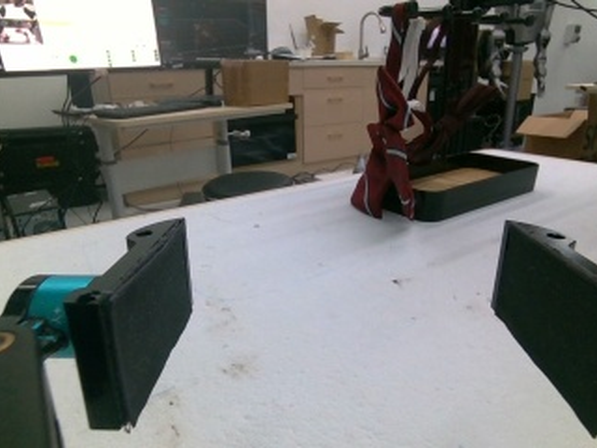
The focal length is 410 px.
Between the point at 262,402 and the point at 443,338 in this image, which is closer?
the point at 262,402

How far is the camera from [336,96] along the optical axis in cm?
304.4

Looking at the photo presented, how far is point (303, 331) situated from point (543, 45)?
3.871m

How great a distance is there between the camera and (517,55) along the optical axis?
3316 mm

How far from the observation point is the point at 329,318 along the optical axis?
237 mm

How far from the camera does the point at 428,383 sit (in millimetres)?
185

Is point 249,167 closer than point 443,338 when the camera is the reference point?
No

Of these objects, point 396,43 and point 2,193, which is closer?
point 396,43

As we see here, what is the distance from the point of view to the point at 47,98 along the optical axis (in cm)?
258.2

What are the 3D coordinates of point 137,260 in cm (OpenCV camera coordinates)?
(-3.1, 0.7, 7.8)

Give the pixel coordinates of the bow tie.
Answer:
[387,159]

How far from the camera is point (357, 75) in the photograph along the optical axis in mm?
3089

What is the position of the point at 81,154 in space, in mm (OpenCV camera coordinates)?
(-1294, -416, 2414)

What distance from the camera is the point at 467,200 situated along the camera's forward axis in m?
0.395

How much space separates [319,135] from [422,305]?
114.99 inches

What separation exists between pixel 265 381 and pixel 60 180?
2646mm

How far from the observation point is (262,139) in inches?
113.06

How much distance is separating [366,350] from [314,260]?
0.110m
